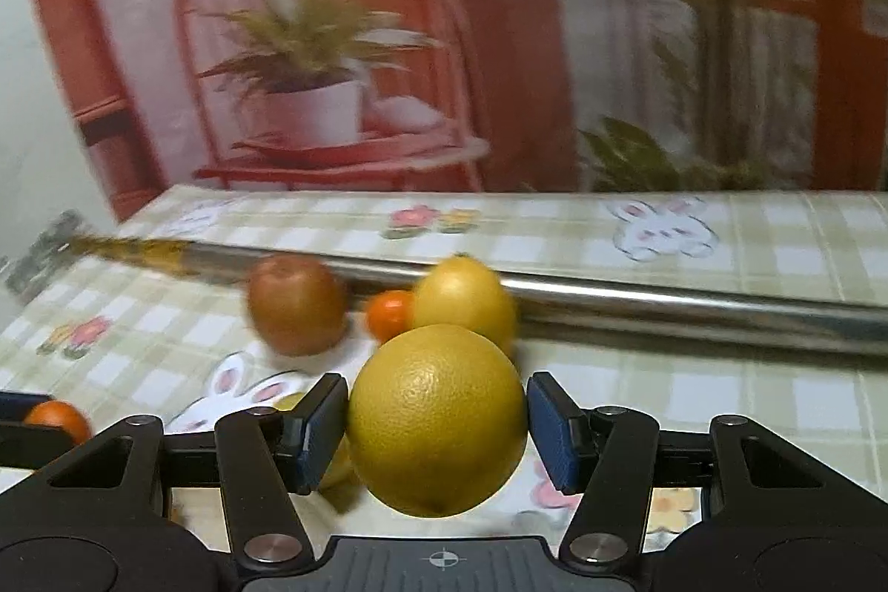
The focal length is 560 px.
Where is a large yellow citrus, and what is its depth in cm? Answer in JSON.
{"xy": [437, 391], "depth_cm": 12.6}
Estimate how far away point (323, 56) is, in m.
0.667
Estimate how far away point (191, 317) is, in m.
0.413
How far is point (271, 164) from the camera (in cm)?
78.9
